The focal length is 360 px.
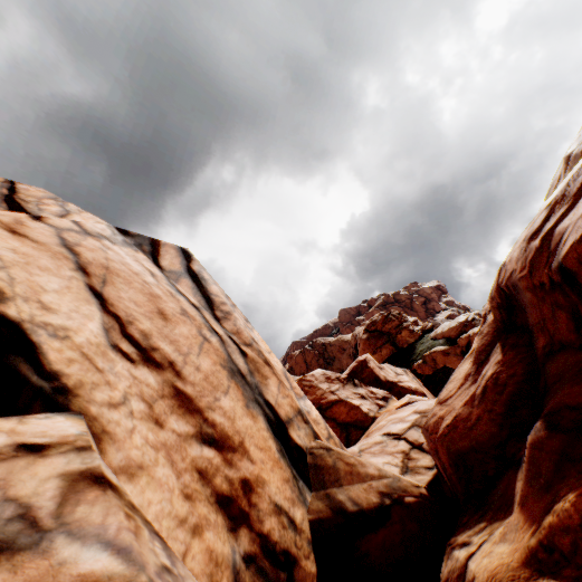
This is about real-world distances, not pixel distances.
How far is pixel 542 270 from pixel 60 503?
316 inches

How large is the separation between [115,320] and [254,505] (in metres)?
5.19

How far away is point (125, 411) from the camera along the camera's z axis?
245 inches

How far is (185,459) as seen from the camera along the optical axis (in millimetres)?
7004

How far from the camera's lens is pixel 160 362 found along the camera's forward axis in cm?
821

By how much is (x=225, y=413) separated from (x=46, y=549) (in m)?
6.42

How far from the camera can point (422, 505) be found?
374 inches

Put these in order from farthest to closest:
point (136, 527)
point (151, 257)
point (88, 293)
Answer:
point (151, 257) > point (88, 293) > point (136, 527)

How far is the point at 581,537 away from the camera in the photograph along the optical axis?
443 cm

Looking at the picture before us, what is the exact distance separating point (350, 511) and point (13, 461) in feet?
27.5

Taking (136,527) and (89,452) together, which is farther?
(89,452)

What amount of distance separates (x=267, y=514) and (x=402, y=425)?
10.7 metres

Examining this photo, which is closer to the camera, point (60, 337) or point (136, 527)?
point (136, 527)

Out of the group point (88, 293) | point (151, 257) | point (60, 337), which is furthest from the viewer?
point (151, 257)

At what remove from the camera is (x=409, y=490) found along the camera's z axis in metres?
9.73

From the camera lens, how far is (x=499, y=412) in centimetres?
842

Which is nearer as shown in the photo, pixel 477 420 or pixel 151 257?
pixel 477 420

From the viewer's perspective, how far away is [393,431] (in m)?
16.8

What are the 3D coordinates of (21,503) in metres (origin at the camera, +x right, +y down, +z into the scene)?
(-2.40, 1.91, 3.10)

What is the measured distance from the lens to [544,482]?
18.2 ft

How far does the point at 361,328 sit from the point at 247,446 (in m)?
68.3

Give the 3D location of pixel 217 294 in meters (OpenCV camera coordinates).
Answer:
(-2.76, 0.18, 13.38)

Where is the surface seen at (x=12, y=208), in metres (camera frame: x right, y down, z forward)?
(-7.02, -2.05, 9.12)
